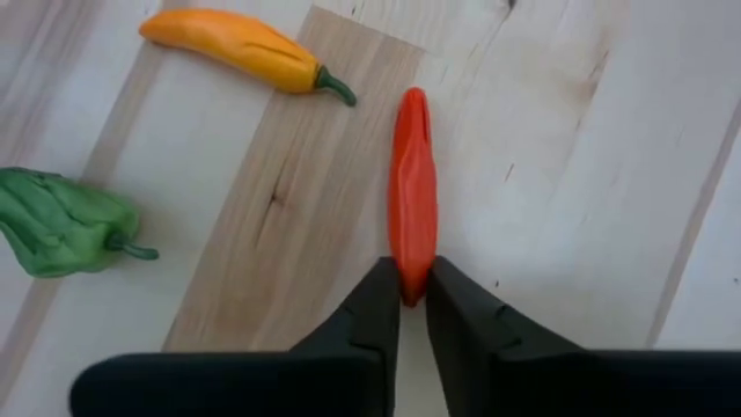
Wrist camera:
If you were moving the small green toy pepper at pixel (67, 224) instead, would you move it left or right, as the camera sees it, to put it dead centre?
Right.
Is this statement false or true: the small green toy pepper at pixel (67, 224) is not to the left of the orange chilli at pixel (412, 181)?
False.
